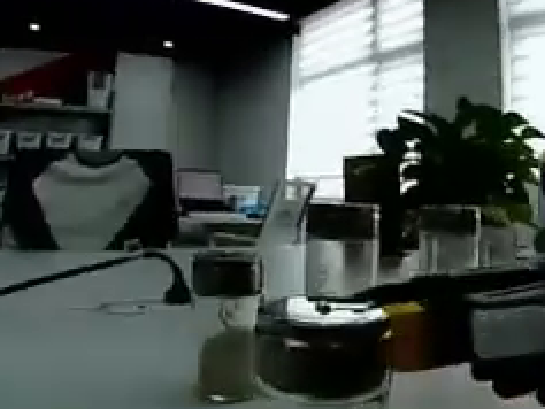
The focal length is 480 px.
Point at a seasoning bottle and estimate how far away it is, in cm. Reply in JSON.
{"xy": [341, 258], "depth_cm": 33.7}
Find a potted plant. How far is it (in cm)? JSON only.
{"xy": [474, 159], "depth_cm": 97.3}
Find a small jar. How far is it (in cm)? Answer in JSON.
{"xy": [320, 348], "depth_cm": 13.5}
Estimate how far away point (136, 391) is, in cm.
28.1
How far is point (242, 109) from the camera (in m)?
5.253
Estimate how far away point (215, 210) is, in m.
3.391
